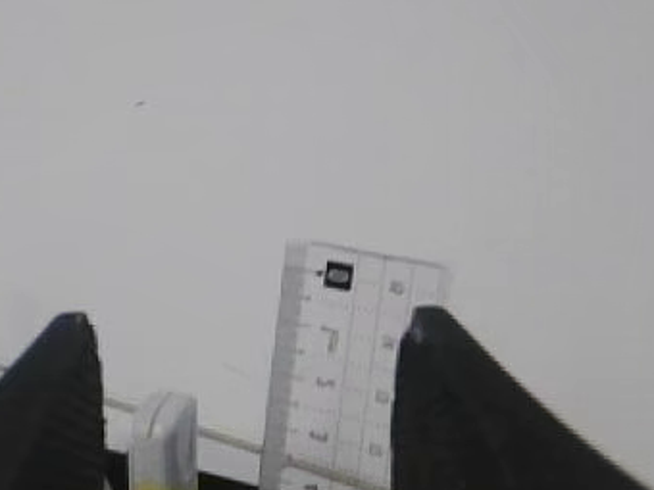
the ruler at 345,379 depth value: 17.2 cm
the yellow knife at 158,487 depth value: 16.9 cm
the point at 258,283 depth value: 36.2 cm
